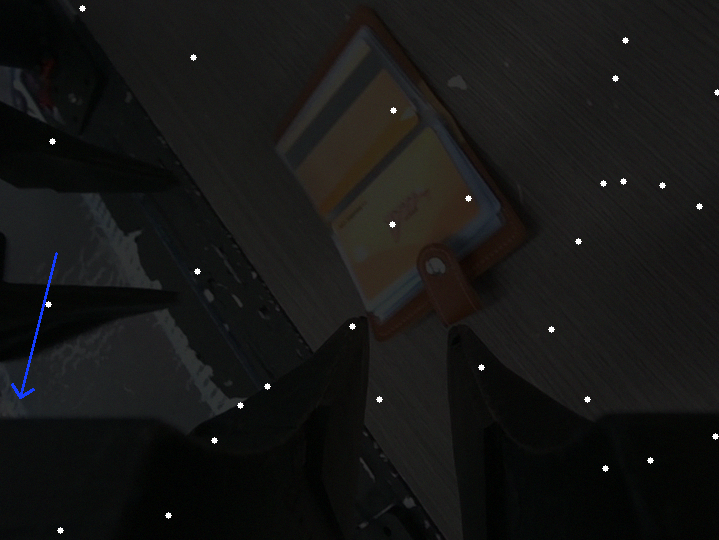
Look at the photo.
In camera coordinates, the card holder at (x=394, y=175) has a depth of 27.3 cm.
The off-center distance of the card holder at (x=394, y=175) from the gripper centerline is 0.8 cm left.
